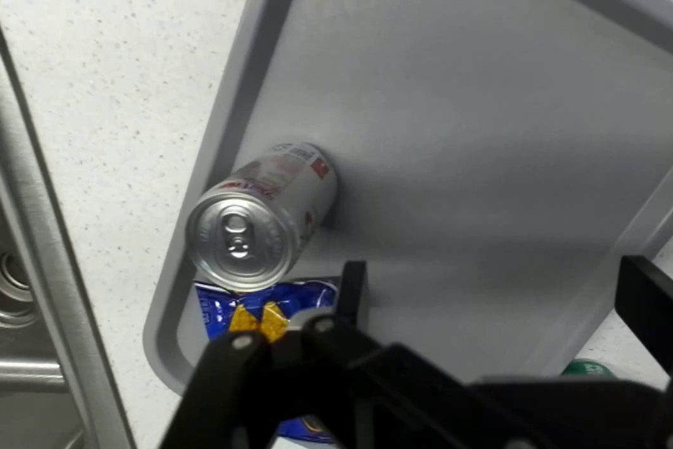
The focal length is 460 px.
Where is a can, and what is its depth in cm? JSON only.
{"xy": [255, 217], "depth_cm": 22.4}
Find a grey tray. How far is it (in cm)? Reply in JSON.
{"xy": [526, 125], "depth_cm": 30.2}
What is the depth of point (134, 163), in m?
0.33
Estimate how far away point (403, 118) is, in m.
0.30
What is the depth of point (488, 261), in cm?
34.0
